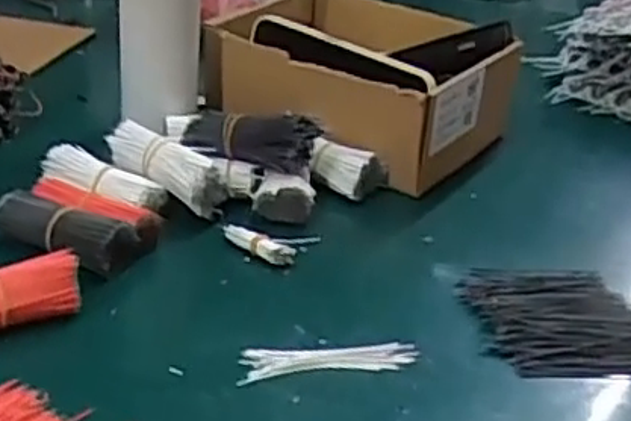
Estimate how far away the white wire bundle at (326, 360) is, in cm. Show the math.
Opposite edges: (241, 365), (416, 347)
Real span: about 9.8 cm
Apparent span = sqrt((416 - 241)^2 + (365 - 347)^2) = 176 px
Focal length: about 910 px
Distance = focal length * real span / apparent span = 910 * 9.8 / 176 = 50.7 cm
